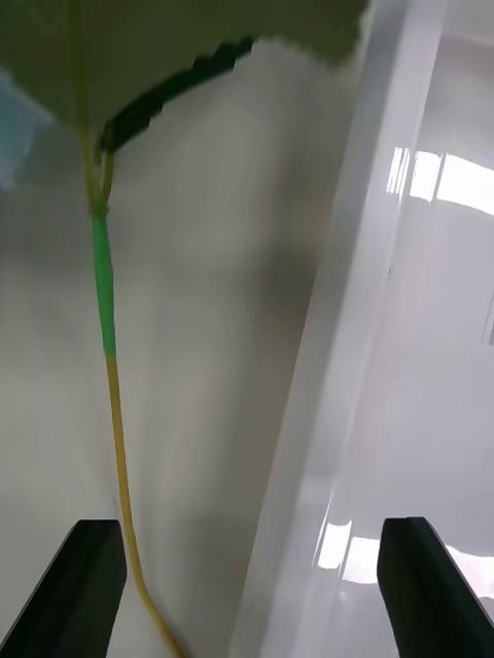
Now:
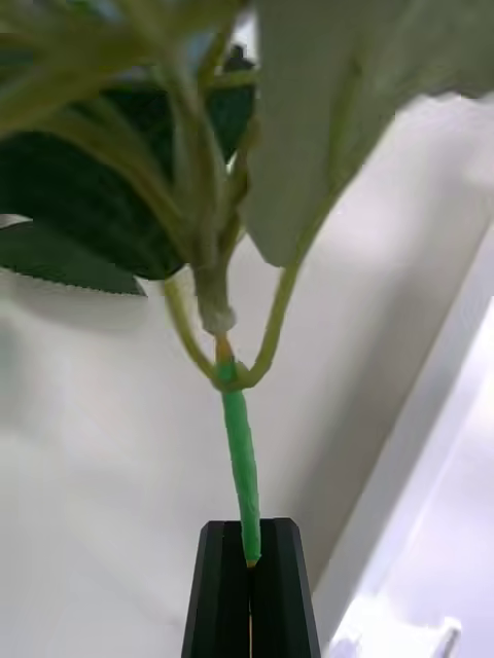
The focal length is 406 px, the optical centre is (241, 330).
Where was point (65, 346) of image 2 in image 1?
out of view
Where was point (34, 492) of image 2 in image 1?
out of view
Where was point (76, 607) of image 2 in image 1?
out of view
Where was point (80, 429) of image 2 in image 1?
out of view
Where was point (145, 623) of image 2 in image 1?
out of view
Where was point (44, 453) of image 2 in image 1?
out of view
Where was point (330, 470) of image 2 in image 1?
[242, 448]
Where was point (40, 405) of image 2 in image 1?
out of view
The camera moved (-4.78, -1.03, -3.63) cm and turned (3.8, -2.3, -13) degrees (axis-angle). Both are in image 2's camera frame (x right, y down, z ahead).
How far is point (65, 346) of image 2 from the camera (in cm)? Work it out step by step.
Match in image 1: out of view, so can't triangulate
Depth ≈ 18.9 cm
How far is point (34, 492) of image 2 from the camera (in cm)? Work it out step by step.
Match in image 1: out of view, so can't triangulate
Depth ≈ 19.0 cm
